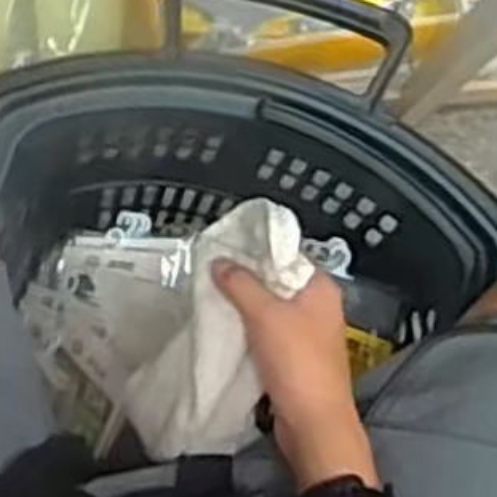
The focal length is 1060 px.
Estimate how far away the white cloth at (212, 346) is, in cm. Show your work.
Edge pixels: (267, 200), (170, 460)
Actual size ~ 16.8 cm
Size in the image = sqrt((267 - 170)**2 + (460 - 200)**2) = 278 px
Depth = focal length * actual size / size in the image = 1060 * 16.8 / 278 = 64.1 cm
